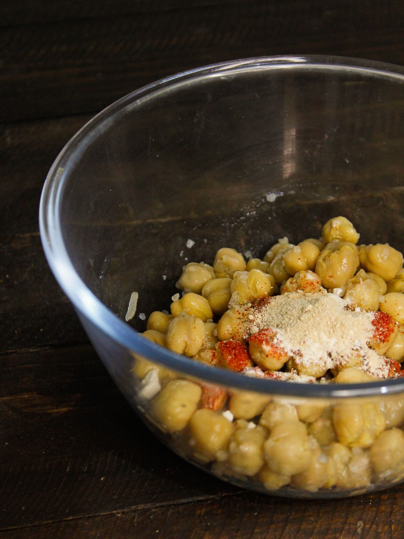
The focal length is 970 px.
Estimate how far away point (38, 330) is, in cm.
31.8
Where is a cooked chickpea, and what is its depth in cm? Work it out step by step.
Position in the image: (288, 449)
Endpoints: (284, 474), (292, 422)
Size in the image = sqrt((292 - 284)**2 + (474 - 422)**2) = 53 px
Physical size ~ 1.3 cm
Distance from the camera = focal length * physical size / size in the image = 970 * 1.3 / 53 = 23.8 cm
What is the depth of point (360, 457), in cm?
23.6
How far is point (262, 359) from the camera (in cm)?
26.2
